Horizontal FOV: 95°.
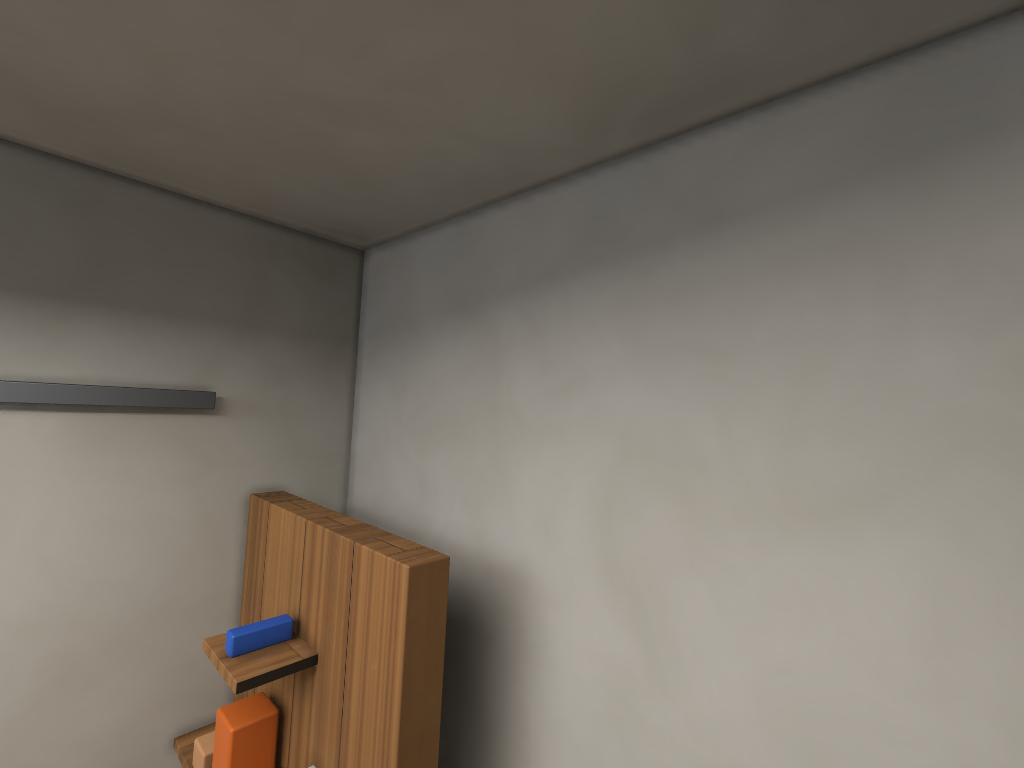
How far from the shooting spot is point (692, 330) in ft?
3.335

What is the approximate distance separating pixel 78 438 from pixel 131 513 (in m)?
0.270

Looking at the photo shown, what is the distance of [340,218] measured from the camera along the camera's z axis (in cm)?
166.7

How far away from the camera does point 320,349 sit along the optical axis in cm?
187.3

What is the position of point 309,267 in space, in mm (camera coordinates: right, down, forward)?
(-797, -459, 1839)

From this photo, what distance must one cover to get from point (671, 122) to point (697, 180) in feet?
0.452

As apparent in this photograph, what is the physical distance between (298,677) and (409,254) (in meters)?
1.419

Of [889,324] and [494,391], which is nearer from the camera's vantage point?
[889,324]

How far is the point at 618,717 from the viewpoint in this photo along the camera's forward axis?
106.7cm

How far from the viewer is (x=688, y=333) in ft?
3.353

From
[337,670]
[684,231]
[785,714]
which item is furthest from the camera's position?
[337,670]

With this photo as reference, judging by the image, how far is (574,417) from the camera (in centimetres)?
121.0

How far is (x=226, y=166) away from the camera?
132.9 cm

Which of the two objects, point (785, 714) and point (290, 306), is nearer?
point (785, 714)

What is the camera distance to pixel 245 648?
48.51 inches

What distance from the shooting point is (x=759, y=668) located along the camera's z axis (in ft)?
2.894

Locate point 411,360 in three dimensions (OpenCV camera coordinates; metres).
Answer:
(-0.370, -0.087, 1.720)

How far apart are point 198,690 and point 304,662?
676 mm

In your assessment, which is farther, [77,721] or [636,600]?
[77,721]

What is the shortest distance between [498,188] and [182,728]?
2.009m

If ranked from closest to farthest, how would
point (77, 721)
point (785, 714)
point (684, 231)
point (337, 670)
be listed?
point (785, 714), point (684, 231), point (337, 670), point (77, 721)

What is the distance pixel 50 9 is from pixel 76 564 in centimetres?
136.6

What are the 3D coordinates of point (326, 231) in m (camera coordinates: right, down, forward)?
(-0.716, -0.589, 1.804)
